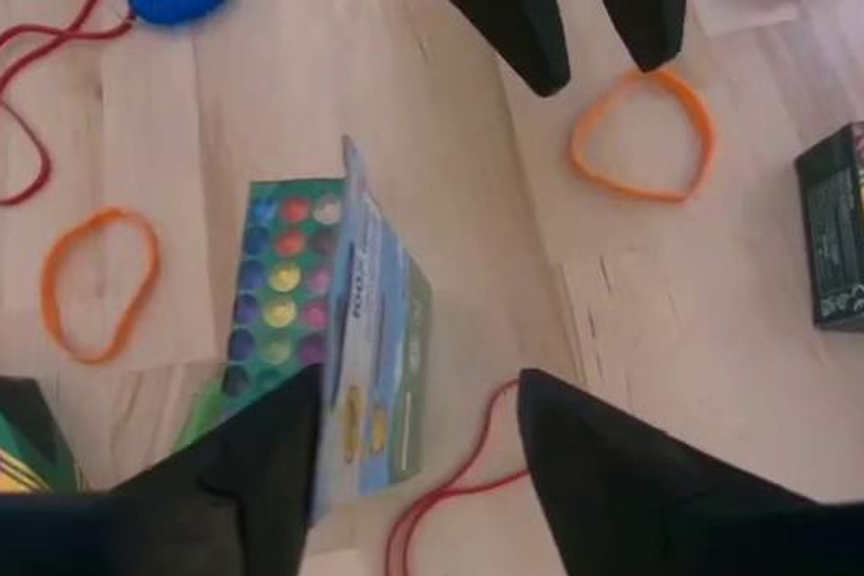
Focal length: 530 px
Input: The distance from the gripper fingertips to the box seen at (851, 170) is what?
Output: The gap is 184mm.
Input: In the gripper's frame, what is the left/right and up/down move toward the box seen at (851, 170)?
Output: You'd move 155mm right and 32mm up.
